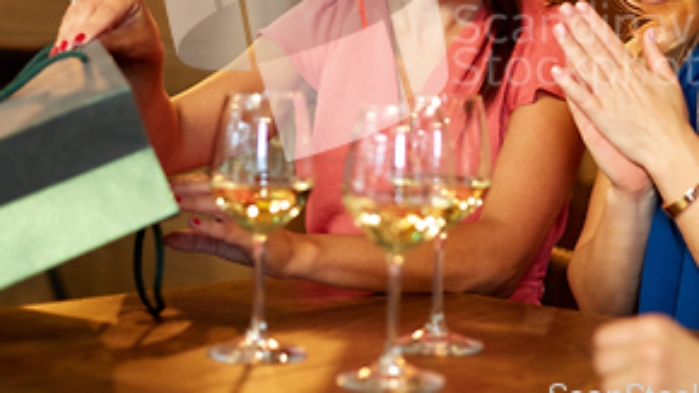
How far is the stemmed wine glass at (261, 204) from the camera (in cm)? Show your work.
Edge pixels: (259, 93), (257, 365)
Real size ≈ 22.3 cm
Apparent size = √((259 - 257)² + (365 - 93)²) = 272 px
Focal length ≈ 1220 px
Distance = focal length · real size / apparent size = 1220 · 22.3 / 272 = 100.0 cm
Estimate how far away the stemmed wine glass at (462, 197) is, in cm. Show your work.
Edge pixels: (454, 96), (441, 356)
Real size ≈ 21.8 cm
Apparent size = √((454 - 441)² + (356 - 96)²) = 260 px
Distance = focal length · real size / apparent size = 1220 · 21.8 / 260 = 102.3 cm
